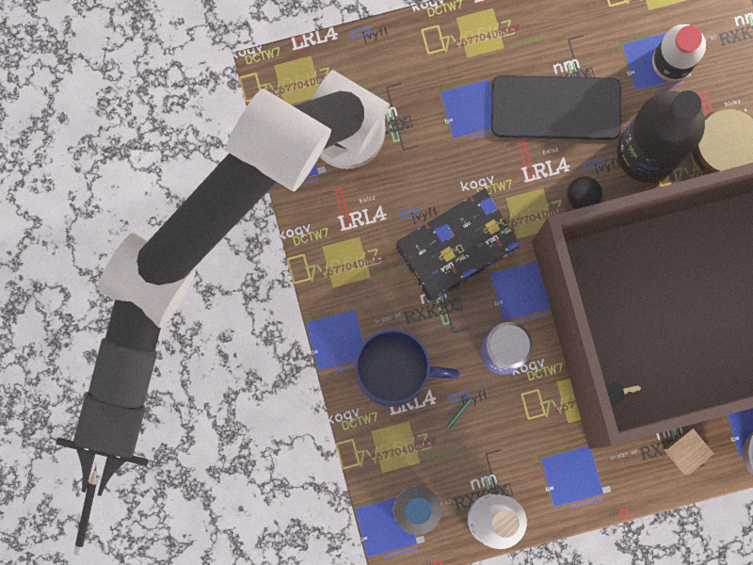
At what distance from the camera does the can at x=506, y=347 appear? Tell me briefly.
Answer: Maybe 7.2 ft.
In this picture, how far from the camera is the key at x=618, y=392? Tell me briefly.
Answer: The key at x=618, y=392 sits about 7.6 ft away.
What is the direct line distance between the bottle at x=417, y=510 and the can at x=506, y=347? Tell me briefly.
Answer: I get 0.7 ft.
Quick one: depth of the bottle at x=417, y=510? Tell me briefly.
Answer: 7.2 ft, roughly.
